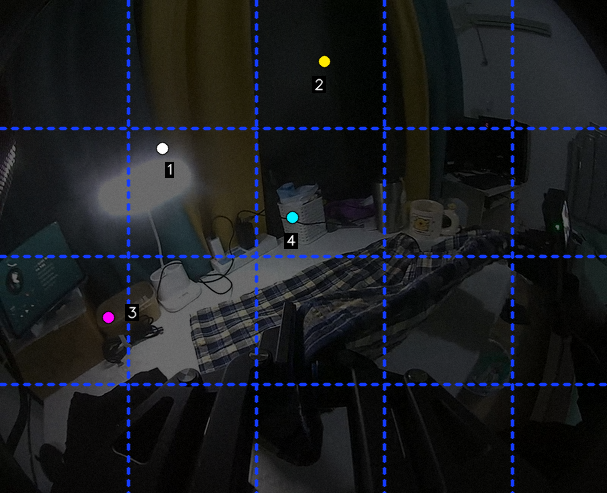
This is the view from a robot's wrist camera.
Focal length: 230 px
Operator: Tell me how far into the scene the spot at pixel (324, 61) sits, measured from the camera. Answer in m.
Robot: 0.634 m.
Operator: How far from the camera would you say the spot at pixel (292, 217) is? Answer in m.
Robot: 0.626 m.
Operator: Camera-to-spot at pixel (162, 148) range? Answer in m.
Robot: 0.353 m.
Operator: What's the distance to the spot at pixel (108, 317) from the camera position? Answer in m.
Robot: 0.360 m.
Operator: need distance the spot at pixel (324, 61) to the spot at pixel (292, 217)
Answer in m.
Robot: 0.601 m.
